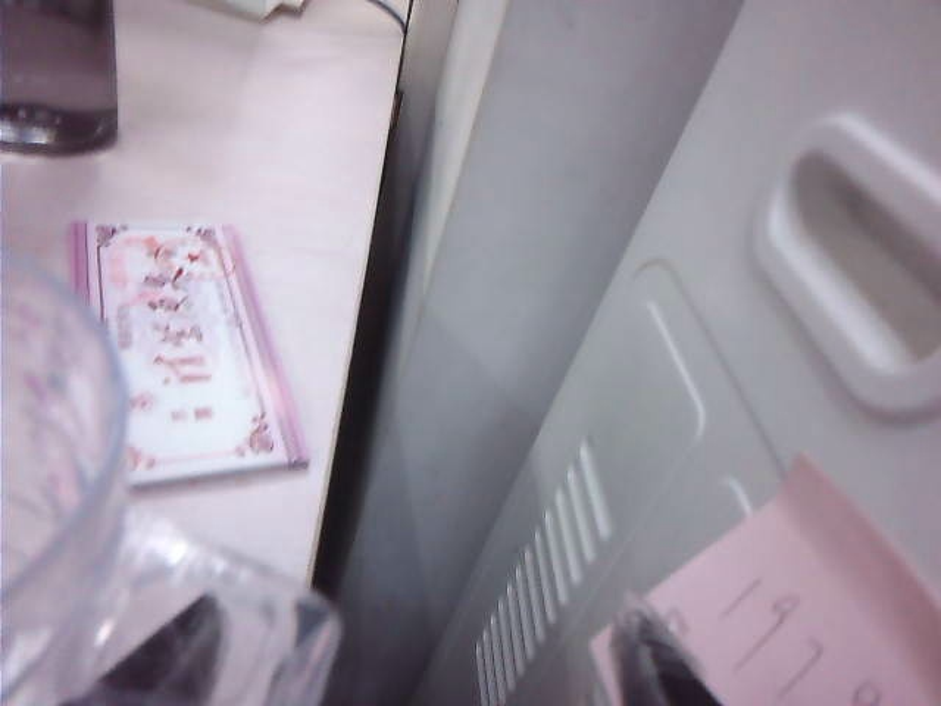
<question>how much do we shift the wrist sideways to center the fingers on the small pink-bordered card at (184,355)
Give it in inches.</question>
<answer>About 3.6 in to the left, I think.</answer>
<question>If we only count the gripper's forward direction, how far is the small pink-bordered card at (184,355) from the fingertips in inches?</question>
<answer>Approximately 5.2 in.</answer>
